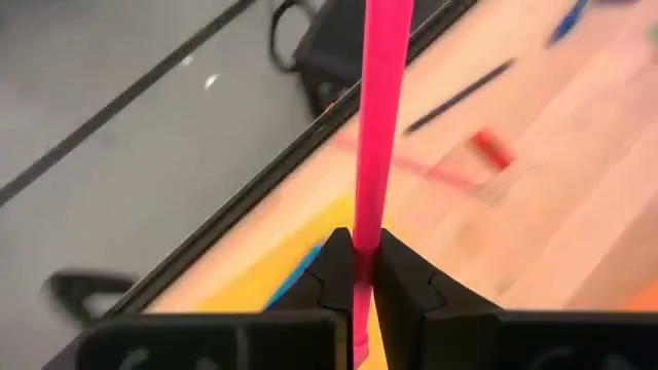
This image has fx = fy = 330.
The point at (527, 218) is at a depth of 35.4 centimeters.
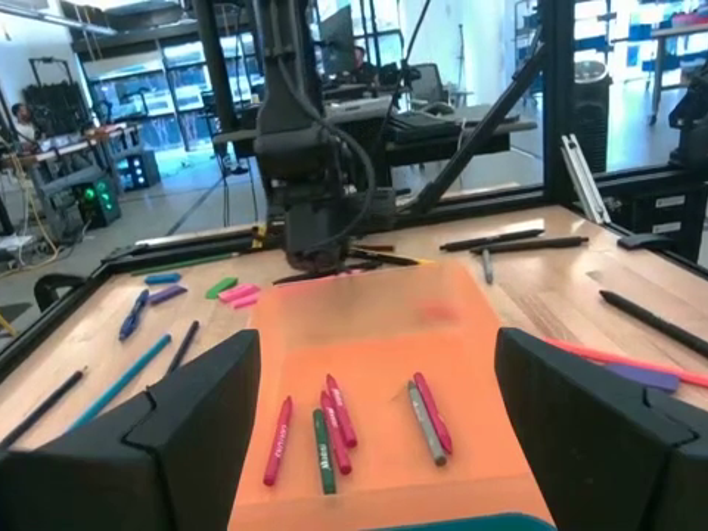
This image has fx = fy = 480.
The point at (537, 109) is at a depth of 77.8 centimeters.
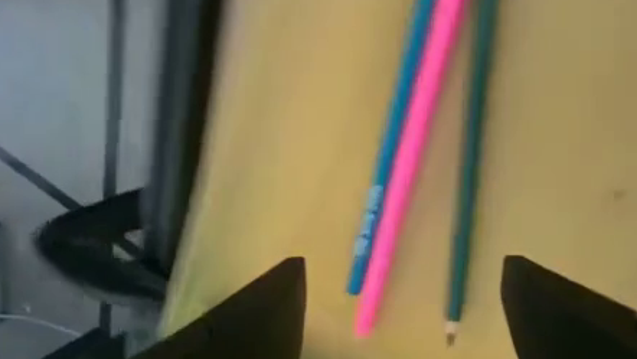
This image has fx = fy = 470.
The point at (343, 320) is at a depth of 22.8 centimeters.
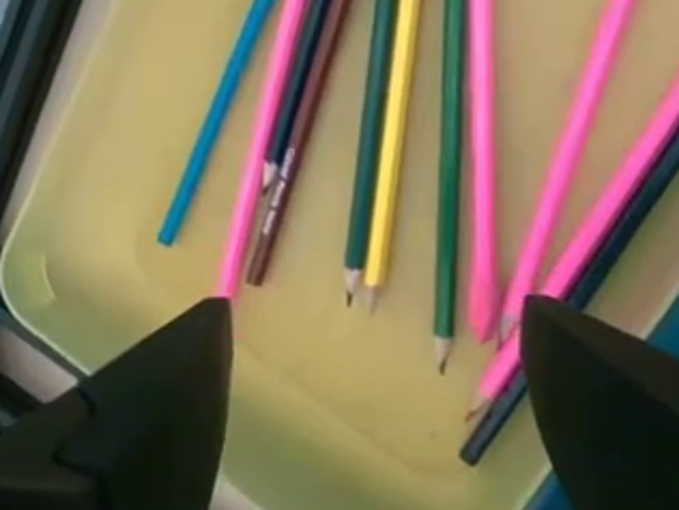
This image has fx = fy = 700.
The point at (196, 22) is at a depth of 27.8 centimeters.
